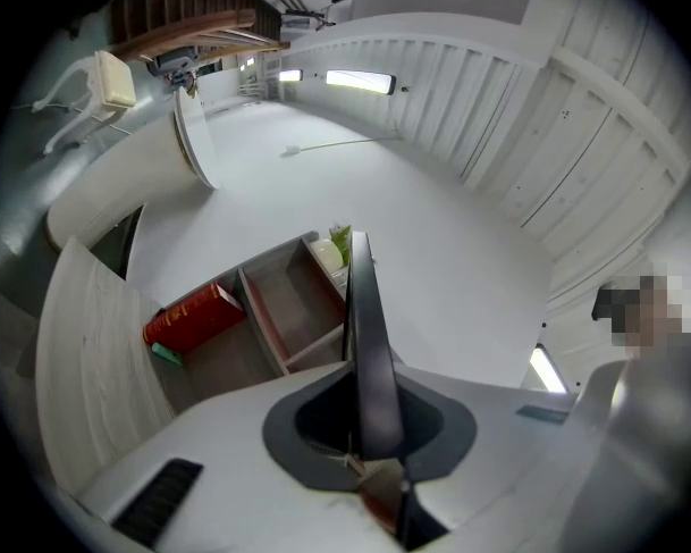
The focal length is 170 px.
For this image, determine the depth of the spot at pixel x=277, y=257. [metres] Approximately 0.522 m.
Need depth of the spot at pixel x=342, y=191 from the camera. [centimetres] The spot at pixel x=342, y=191 sits about 89.2 cm away.
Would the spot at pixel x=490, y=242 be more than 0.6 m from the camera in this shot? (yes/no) yes
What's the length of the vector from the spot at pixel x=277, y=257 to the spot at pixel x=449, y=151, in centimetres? approx 167.7 cm
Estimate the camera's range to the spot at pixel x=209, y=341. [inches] The camera is 17.1 in from the spot at pixel x=209, y=341.
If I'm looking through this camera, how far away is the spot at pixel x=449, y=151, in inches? Estimated at 46.1 in.
